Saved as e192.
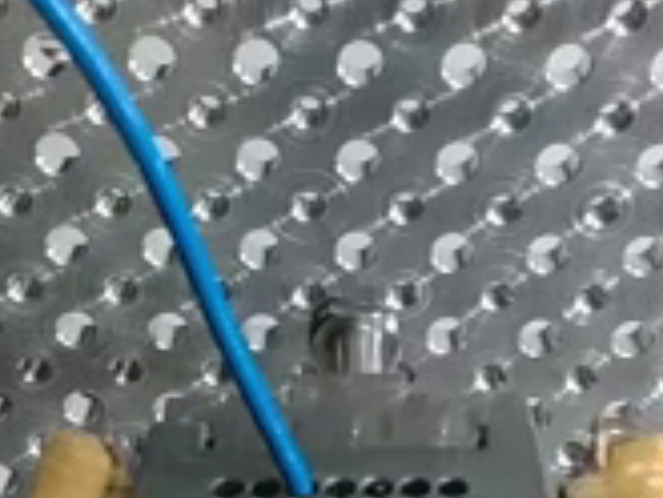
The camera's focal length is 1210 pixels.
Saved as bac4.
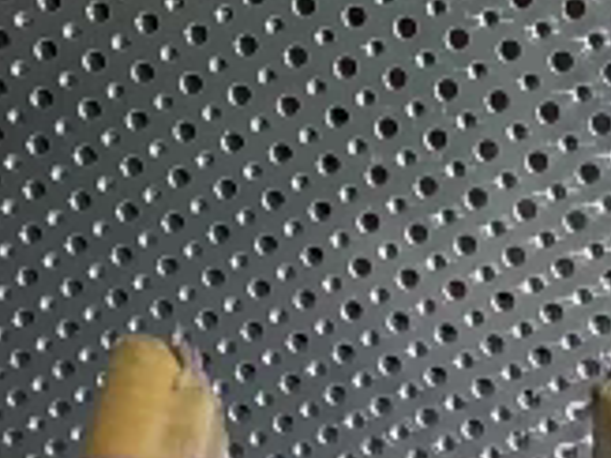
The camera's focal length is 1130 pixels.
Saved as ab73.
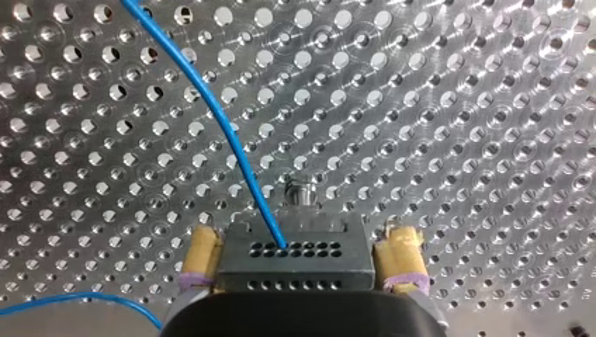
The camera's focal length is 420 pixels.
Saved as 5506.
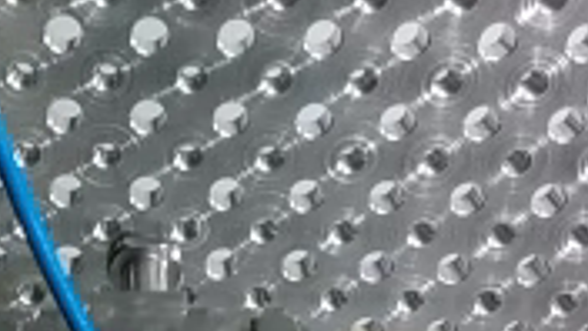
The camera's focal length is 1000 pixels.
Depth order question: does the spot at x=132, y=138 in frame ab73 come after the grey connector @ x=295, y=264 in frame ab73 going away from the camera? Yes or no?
Yes.
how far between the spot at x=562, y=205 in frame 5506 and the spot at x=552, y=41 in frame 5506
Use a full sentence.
The distance separating the spot at x=562, y=205 in frame 5506 and the spot at x=552, y=41 in frame 5506 is roughly 0.043 meters.
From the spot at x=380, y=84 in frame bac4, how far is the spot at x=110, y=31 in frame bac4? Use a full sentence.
Taking depth into account, the spot at x=380, y=84 in frame bac4 and the spot at x=110, y=31 in frame bac4 are 0.109 meters apart.
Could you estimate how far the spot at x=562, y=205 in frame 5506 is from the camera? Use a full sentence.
The distance between the lens and the spot at x=562, y=205 in frame 5506 is 0.265 meters.
